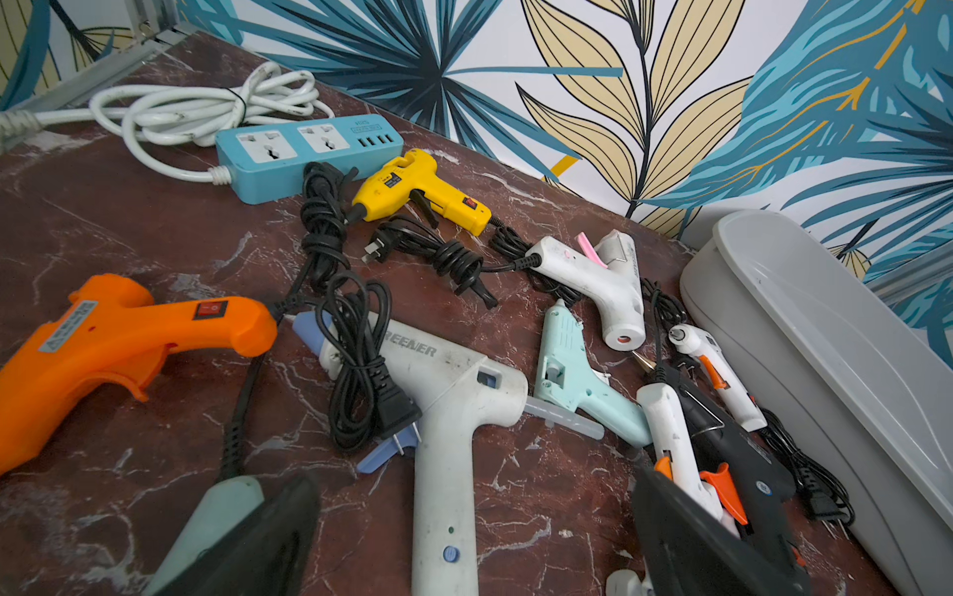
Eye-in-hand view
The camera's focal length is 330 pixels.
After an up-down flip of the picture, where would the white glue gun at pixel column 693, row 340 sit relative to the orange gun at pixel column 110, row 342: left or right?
right
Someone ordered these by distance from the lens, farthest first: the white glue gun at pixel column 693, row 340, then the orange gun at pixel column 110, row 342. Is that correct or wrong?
correct
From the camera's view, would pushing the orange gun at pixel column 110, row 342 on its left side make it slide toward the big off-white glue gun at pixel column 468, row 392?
yes
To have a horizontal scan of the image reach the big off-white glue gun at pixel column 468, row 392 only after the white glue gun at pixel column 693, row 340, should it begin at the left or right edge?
right
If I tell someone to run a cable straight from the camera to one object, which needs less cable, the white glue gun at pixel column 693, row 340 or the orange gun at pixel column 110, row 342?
the orange gun
